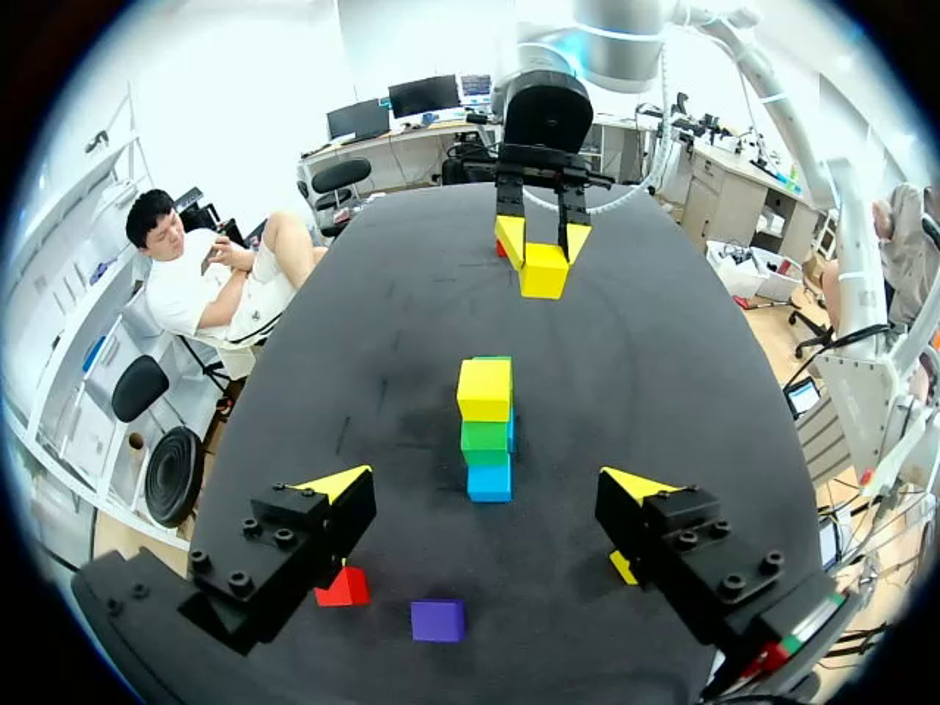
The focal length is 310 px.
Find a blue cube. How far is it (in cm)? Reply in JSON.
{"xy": [488, 481], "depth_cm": 20.5}
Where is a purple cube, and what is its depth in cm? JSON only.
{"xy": [435, 620], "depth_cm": 14.4}
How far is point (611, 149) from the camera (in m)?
2.163
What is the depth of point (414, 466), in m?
0.249
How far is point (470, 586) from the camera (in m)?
0.183
